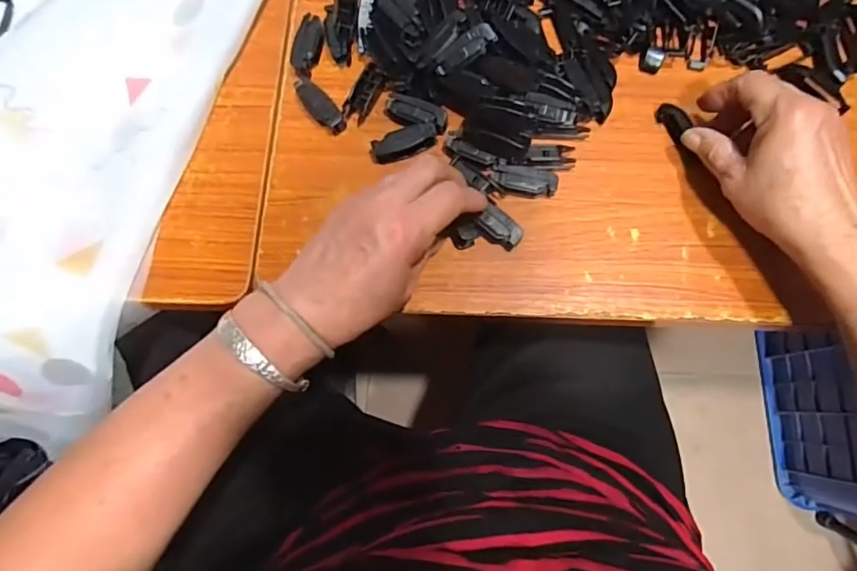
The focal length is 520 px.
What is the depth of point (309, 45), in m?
0.406
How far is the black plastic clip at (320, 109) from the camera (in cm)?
40.4
